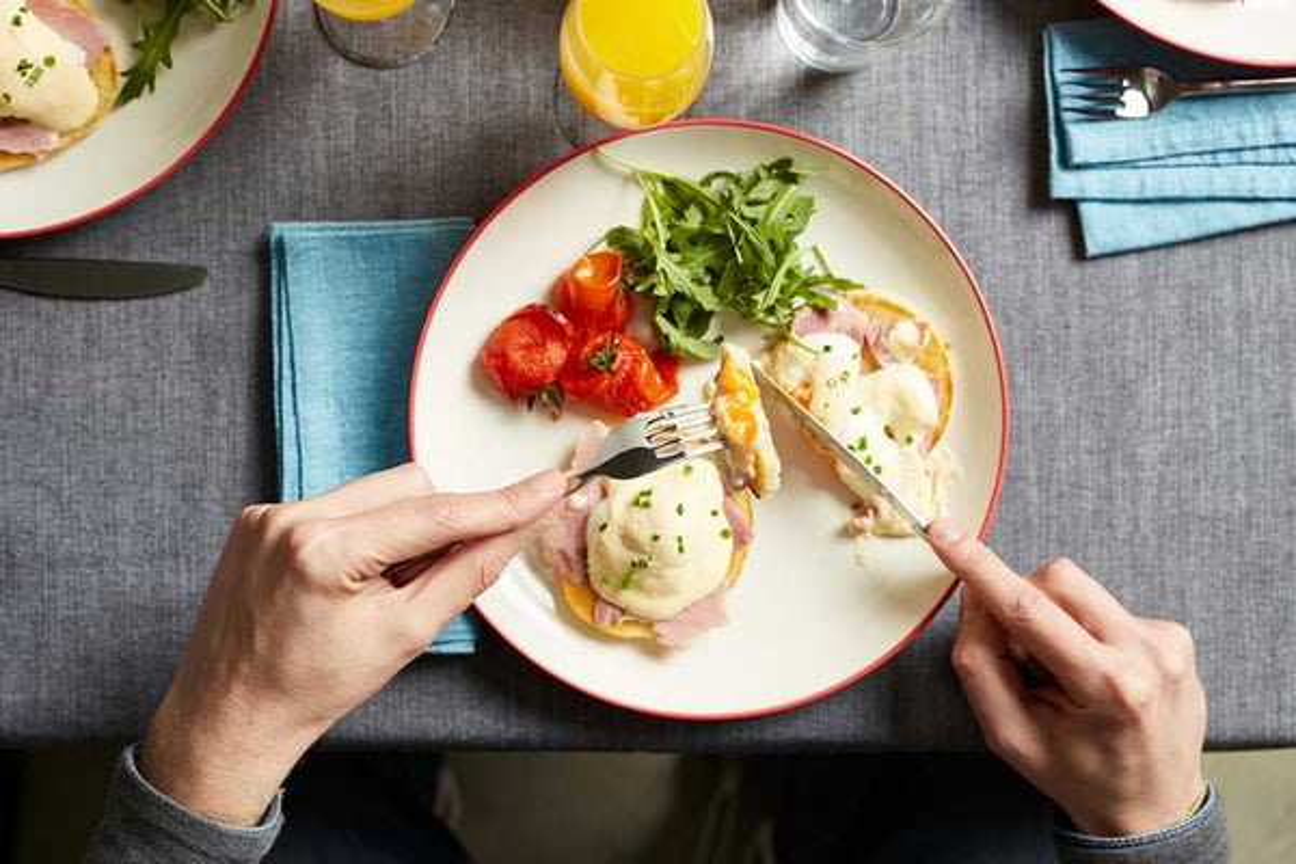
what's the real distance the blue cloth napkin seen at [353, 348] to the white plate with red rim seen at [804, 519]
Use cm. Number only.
22.1

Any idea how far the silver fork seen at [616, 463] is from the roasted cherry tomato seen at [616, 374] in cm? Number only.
4.4

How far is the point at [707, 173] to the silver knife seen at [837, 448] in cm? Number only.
13.7

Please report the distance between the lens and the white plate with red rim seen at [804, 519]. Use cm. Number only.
81.1

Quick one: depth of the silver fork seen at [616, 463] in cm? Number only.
76.8

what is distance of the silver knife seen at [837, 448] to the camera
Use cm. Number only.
78.6

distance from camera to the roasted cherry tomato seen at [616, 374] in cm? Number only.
78.9

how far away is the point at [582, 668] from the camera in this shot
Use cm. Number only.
79.6

